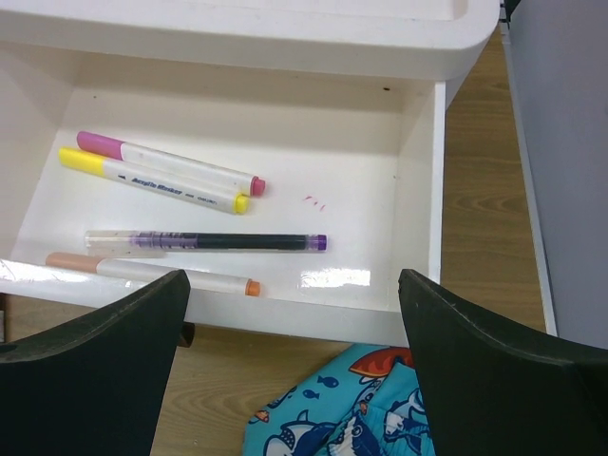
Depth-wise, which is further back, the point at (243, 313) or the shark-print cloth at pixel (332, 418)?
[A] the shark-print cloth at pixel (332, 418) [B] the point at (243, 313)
[A] the shark-print cloth at pixel (332, 418)
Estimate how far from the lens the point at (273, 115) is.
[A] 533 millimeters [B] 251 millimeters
[B] 251 millimeters
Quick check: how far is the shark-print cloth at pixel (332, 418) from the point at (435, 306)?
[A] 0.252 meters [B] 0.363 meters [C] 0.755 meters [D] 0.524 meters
[A] 0.252 meters
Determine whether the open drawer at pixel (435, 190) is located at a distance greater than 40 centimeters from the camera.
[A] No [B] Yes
[A] No
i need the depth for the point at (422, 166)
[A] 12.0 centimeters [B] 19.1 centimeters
[B] 19.1 centimeters
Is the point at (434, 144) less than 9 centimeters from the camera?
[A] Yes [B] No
[B] No
